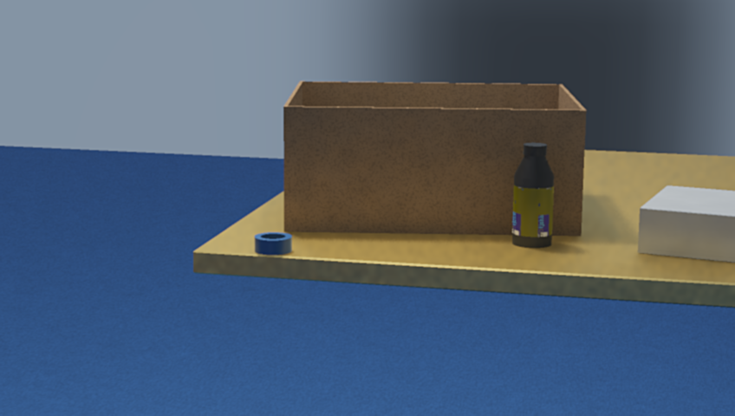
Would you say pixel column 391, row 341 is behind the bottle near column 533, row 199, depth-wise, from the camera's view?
yes
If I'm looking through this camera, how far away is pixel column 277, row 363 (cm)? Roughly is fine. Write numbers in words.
three hundred sixty-six centimetres
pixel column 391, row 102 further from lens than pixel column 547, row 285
yes
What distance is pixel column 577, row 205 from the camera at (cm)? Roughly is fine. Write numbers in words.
one hundred ninety-two centimetres
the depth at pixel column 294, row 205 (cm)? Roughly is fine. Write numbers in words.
one hundred ninety-three centimetres
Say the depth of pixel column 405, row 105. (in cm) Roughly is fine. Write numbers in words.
two hundred twenty centimetres
